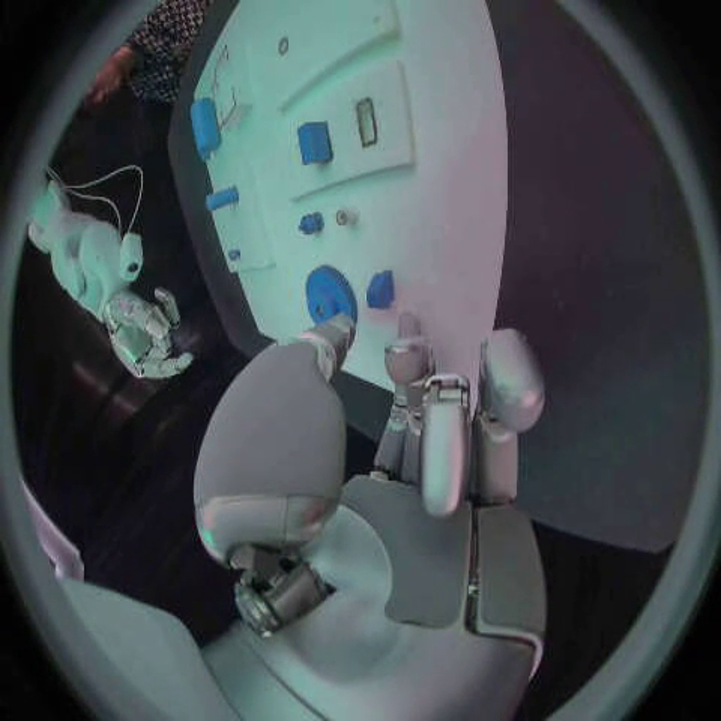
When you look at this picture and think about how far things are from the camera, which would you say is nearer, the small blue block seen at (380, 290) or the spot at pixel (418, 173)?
spot at pixel (418, 173)
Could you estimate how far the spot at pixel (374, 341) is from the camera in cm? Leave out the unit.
19.2
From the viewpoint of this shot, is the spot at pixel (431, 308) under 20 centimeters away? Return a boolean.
true
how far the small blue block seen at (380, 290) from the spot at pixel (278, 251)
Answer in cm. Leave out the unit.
14.4
